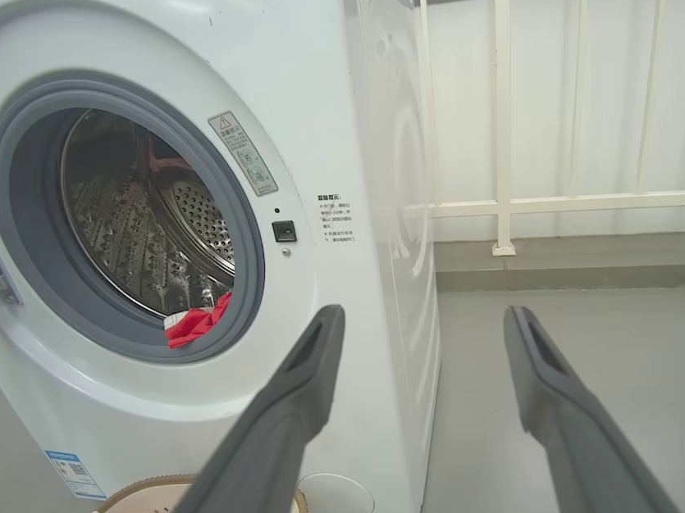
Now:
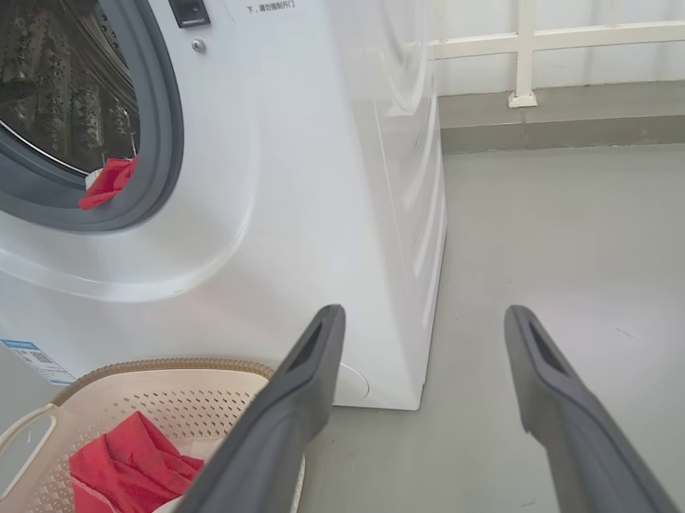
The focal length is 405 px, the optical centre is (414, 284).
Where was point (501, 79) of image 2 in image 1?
[485, 229]
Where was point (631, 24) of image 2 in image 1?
[587, 195]
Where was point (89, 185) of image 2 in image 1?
[168, 326]
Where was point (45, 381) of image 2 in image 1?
[71, 494]
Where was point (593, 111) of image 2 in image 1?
[563, 260]
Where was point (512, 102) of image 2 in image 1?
[495, 251]
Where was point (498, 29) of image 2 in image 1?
[481, 197]
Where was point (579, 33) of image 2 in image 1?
[547, 201]
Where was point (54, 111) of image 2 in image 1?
[131, 260]
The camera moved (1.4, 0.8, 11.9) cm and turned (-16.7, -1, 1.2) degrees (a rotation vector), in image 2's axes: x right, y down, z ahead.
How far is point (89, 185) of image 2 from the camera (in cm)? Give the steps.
In image 1: (168, 326)
Lens distortion: too large to triangulate
Depth by eye ≈ 38.5 cm
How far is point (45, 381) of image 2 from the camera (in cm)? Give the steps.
In image 1: (71, 494)
Lens distortion: too large to triangulate
Depth by eye ≈ 59.5 cm
